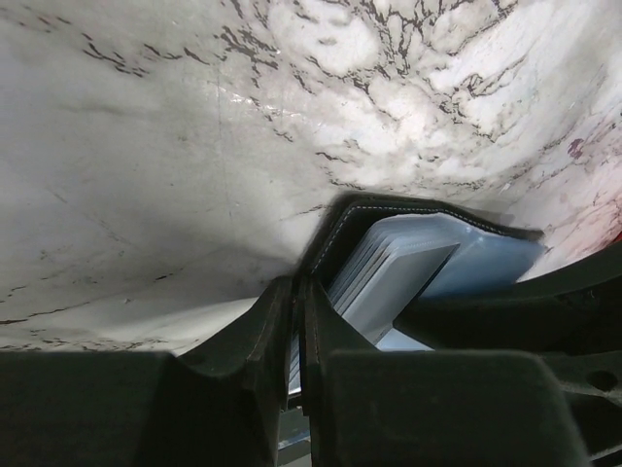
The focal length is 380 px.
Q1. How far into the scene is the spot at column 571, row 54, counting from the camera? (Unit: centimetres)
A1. The camera is separated from the spot at column 571, row 54 by 14.1 cm.

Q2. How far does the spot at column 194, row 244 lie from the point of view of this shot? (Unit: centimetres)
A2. In camera coordinates, the spot at column 194, row 244 has a depth of 11.2 cm.

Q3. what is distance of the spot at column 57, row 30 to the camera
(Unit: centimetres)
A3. The image puts the spot at column 57, row 30 at a depth of 6.3 cm.

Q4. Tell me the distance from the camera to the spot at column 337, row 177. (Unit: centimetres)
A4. The range from the camera to the spot at column 337, row 177 is 12.3 cm.

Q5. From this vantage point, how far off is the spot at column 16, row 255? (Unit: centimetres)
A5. Relative to the camera, the spot at column 16, row 255 sits at a depth of 8.6 cm.

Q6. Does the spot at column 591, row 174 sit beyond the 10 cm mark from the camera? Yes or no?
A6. yes

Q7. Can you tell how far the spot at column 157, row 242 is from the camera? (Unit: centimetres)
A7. The estimated depth of the spot at column 157, row 242 from the camera is 10.4 cm.

